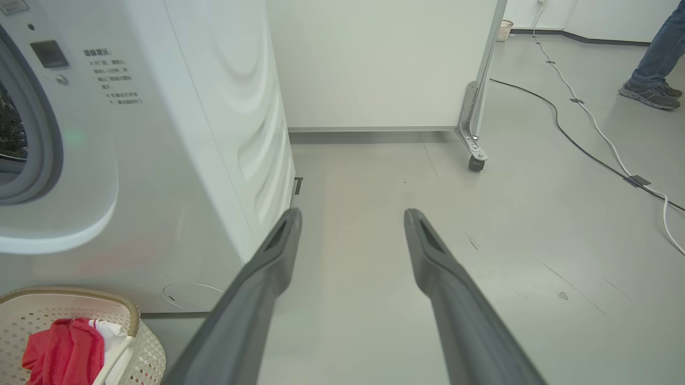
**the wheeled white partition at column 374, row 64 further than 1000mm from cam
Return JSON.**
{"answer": false}

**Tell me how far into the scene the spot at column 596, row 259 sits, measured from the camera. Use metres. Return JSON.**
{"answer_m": 0.601}

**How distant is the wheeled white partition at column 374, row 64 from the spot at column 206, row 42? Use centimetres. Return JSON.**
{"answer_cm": 59.6}

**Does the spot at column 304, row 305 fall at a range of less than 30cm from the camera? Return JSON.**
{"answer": false}

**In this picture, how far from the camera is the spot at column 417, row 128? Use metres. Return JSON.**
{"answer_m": 0.919}

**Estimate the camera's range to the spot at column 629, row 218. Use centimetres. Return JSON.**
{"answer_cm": 69.6}

